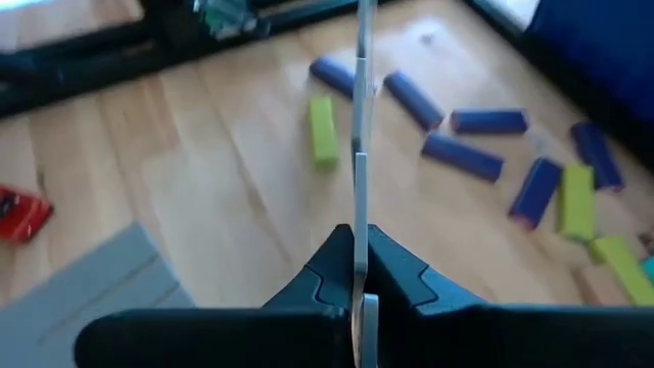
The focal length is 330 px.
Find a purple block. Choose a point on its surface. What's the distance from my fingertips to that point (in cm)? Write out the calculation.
Where the fingertips would meet: pixel (358, 240), depth: about 10.9 cm
Purple block: pixel (482, 164), depth: about 31.4 cm
Forward = object depth - fingertip depth = 31.4 - 10.9 = 20.5 cm
Right of the fingertips: about 13.9 cm
Down from the fingertips: about -3.8 cm
Distance = sqrt(forward^2 + right^2 + down^2) = sqrt(20.5^2 + 13.9^2 + (-3.8)^2) = 25.1 cm
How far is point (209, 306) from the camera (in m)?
0.26
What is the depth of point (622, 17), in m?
0.30
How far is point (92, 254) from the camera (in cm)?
27.0
